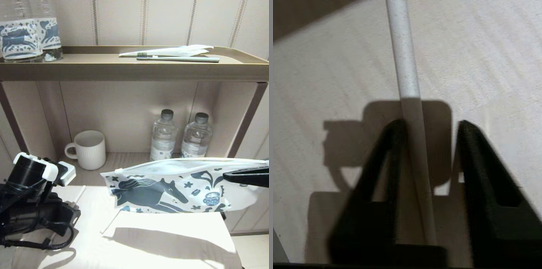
Prompt: What's the camera depth reading for the slim pale stick at <404, 56>? Roughly is fine. Reply in plain English.
Response: Looks like 14 centimetres.

Prompt: is pixel <538, 116> further away than 9 centimetres from cam
Return a boolean.
Response: true

Prompt: Give the depth of pixel <289, 34> relative to the camera. Roughly is fine. Reply in plain English.
Response: I'd estimate 14 centimetres.

